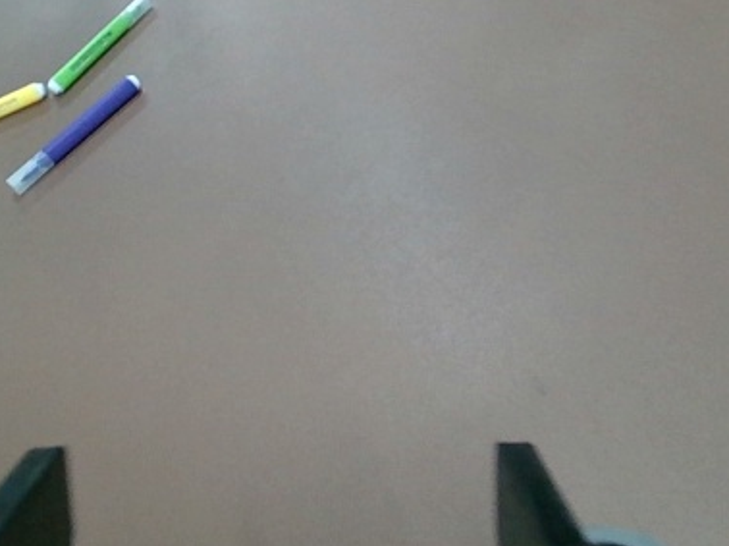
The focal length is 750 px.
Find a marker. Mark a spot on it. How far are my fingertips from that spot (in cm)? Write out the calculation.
Where the fingertips would meet: at (283, 458), depth ≈ 16.4 cm
Marker: at (68, 139), depth ≈ 58.7 cm
Forward = object depth - fingertip depth = 58.7 - 16.4 = 42.3 cm
Right of the fingertips ≈ -19.7 cm
Down from the fingertips ≈ -9.6 cm
Total distance = √(forward² + right² + down²) = √(42.3² + (-19.7)² + (-9.6)²) = 47.6 cm
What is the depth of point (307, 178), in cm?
48.0
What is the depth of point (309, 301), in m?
0.411
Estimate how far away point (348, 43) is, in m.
0.570
